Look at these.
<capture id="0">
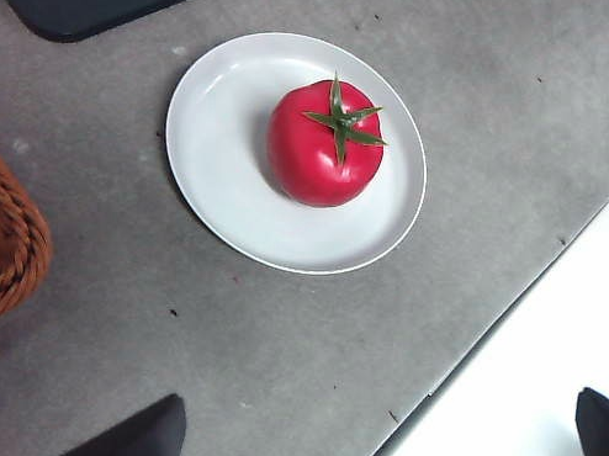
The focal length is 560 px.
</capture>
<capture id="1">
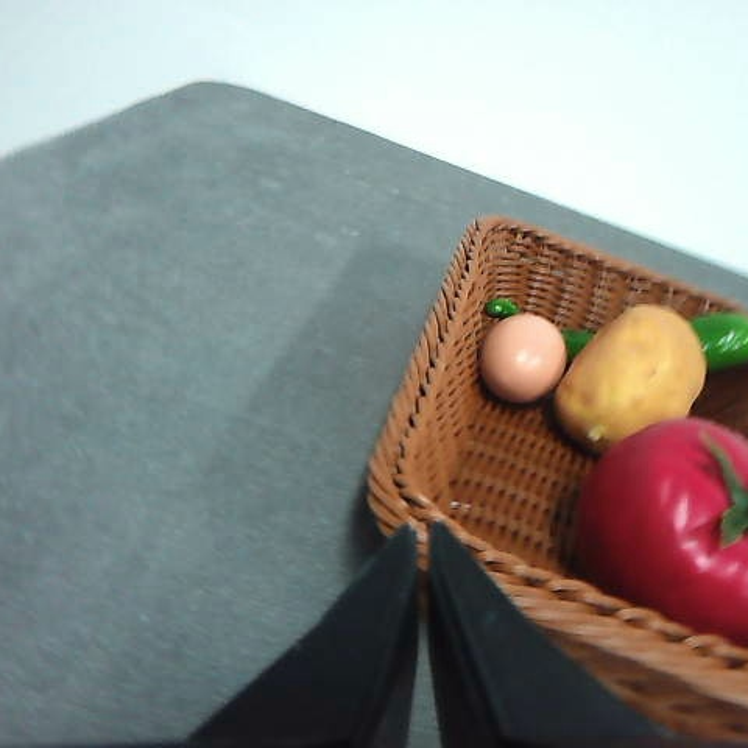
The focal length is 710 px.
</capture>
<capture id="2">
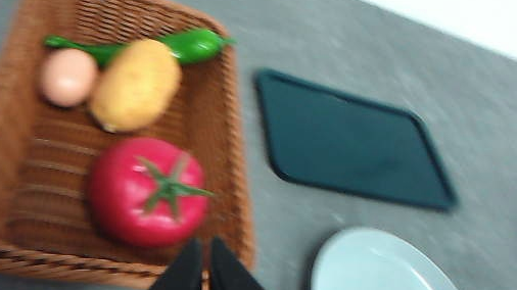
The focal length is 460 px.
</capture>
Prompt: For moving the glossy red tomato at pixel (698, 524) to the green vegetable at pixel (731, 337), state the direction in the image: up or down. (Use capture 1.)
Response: up

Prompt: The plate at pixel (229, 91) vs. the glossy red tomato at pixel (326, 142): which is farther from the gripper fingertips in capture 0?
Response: plate

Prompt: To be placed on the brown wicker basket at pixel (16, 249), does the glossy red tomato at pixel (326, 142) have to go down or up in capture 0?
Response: down

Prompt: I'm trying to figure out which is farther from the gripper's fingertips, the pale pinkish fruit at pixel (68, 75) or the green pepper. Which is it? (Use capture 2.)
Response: green pepper

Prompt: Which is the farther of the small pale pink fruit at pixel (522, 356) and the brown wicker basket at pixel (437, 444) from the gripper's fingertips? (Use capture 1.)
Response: small pale pink fruit

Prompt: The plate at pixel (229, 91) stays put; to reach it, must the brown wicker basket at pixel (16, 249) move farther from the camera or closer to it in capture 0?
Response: farther

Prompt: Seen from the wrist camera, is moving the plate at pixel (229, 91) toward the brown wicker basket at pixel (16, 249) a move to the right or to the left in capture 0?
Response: left

